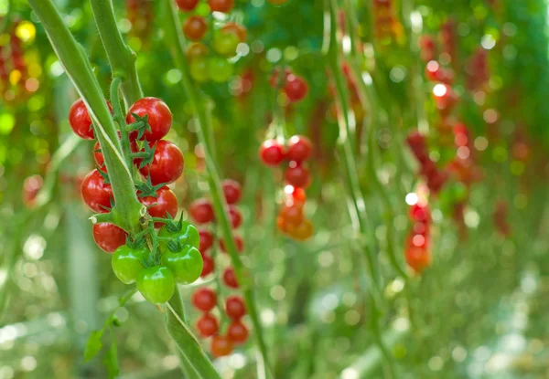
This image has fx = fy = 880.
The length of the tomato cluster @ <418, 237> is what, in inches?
About 4.1 in.

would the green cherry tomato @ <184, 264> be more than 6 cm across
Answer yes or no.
No.

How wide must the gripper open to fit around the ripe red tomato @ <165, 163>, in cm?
About 3.0 cm.

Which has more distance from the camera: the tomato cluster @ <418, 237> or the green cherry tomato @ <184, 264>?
The tomato cluster.

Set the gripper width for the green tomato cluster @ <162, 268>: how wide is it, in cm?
About 5.2 cm.

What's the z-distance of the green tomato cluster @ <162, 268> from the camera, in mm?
About 550 mm.

